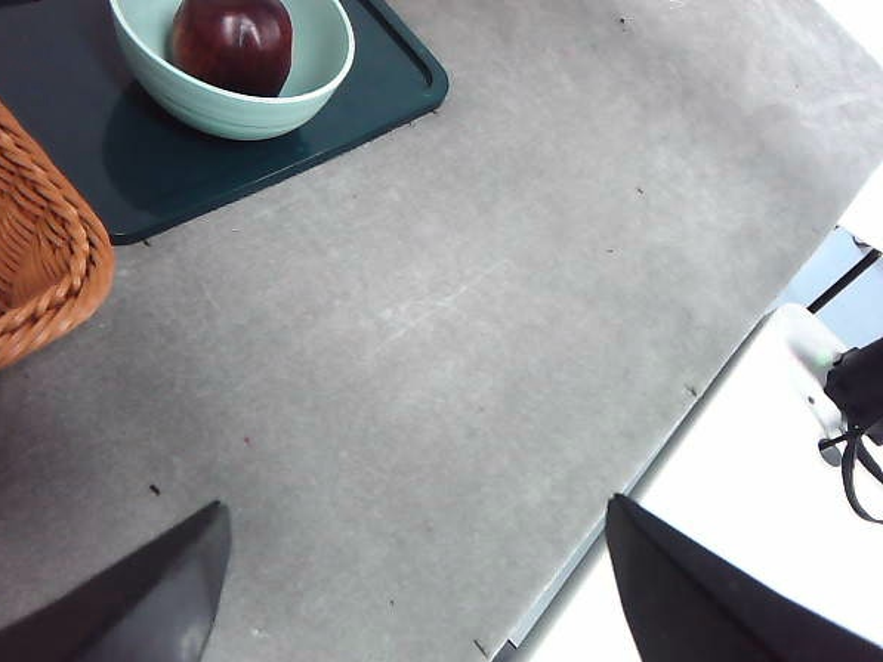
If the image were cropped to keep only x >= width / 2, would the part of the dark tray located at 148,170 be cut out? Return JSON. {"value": "yes"}
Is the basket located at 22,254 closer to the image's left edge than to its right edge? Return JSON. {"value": "yes"}
